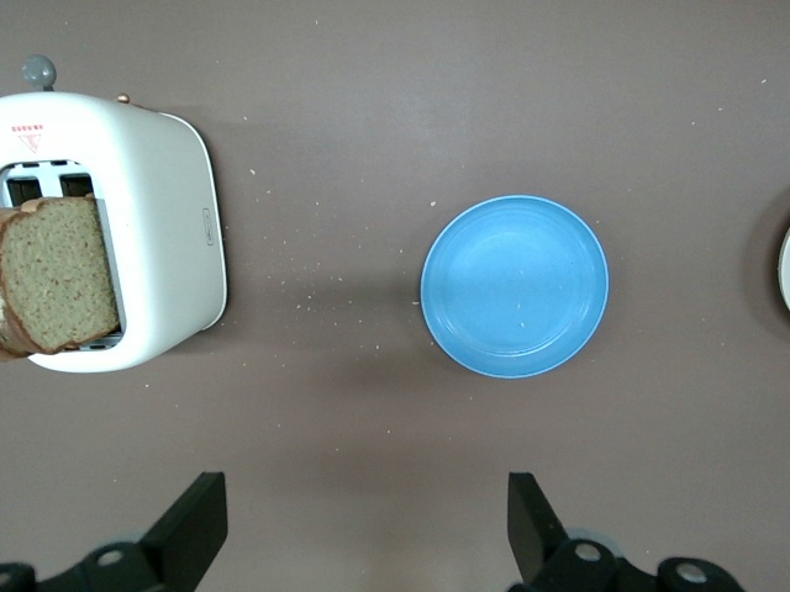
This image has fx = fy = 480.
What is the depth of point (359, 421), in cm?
57.4
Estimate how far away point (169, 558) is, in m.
0.115
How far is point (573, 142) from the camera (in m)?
0.493
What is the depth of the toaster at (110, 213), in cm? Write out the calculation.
Physical size ~ 21.0 cm
Opposite edges: (93, 98), (133, 365)
Size in pixels = sqrt((133 - 93)**2 + (365 - 98)**2) = 270 px
Depth = focal length * physical size / size in pixels = 480 * 21.0 / 270 = 37.3 cm
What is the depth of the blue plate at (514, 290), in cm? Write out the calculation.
Physical size ~ 19.8 cm
Opposite edges: (421, 287), (607, 287)
Size in pixels = 607 - 421 = 186 px
Depth = focal length * physical size / size in pixels = 480 * 19.8 / 186 = 51.1 cm
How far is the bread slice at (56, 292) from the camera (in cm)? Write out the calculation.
Physical size ~ 10.8 cm
Opposite edges: (52, 199), (60, 350)
Size in pixels = sqrt((60 - 52)**2 + (350 - 199)**2) = 151 px
Depth = focal length * physical size / size in pixels = 480 * 10.8 / 151 = 34.3 cm
